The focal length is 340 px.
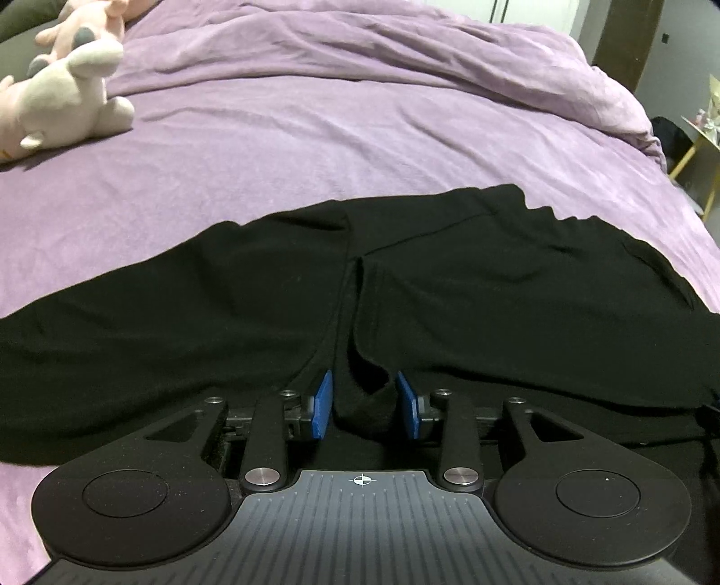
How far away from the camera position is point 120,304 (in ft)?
0.540

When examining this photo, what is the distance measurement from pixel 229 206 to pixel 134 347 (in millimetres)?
137

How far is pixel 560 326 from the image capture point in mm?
189

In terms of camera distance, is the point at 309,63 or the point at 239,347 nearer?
the point at 239,347

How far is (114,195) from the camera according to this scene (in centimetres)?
23.9

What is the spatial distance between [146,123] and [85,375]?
0.388m

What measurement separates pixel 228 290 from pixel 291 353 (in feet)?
0.183

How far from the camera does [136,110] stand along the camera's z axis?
1.237ft

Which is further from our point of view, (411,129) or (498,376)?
(411,129)

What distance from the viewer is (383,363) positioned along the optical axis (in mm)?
152

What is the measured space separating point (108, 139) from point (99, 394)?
1.278 feet

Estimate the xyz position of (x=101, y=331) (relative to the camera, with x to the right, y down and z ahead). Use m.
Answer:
(-0.149, 0.019, 0.149)

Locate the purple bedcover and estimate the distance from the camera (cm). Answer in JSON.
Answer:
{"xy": [315, 135], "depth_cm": 33.3}

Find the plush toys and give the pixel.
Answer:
[63, 104]

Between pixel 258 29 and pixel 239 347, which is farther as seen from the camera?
pixel 258 29

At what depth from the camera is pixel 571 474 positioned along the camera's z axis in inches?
2.13

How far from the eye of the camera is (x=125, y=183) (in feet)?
0.827

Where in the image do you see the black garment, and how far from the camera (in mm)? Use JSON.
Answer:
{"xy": [450, 293], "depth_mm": 194}

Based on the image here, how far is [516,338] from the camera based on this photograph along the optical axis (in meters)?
0.179

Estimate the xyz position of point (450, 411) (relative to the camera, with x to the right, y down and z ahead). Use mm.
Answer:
(25, 32, 90)
